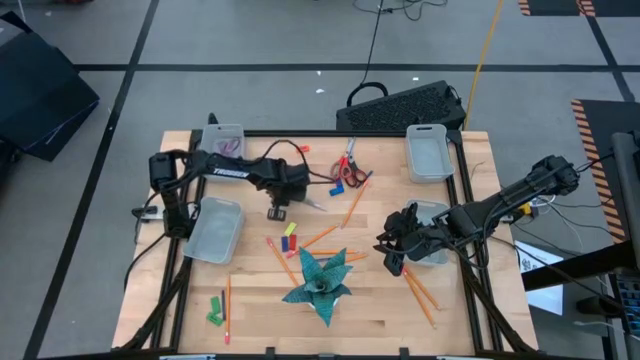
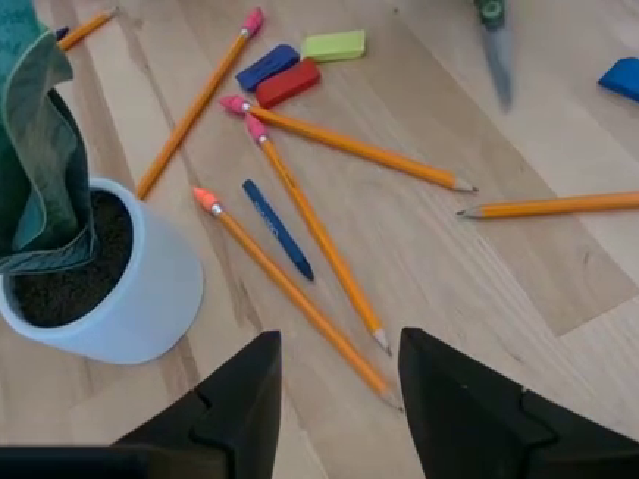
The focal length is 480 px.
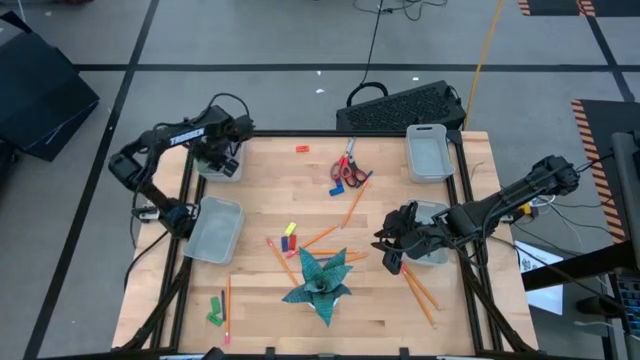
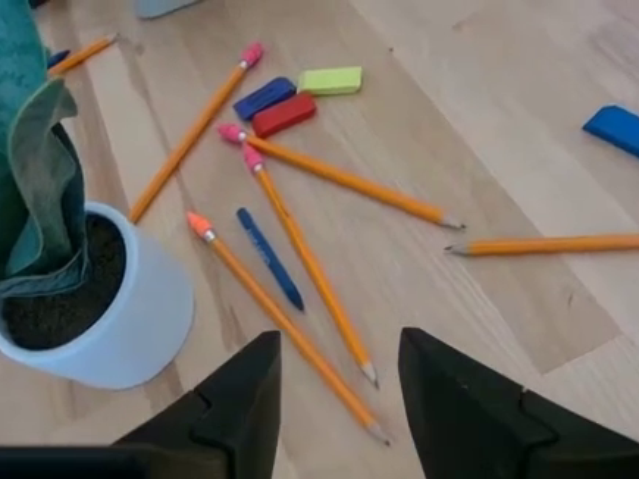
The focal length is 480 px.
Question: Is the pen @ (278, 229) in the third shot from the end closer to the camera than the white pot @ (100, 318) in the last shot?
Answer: No

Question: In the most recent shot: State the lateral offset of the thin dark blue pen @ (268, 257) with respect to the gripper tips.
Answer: Left by 27 mm

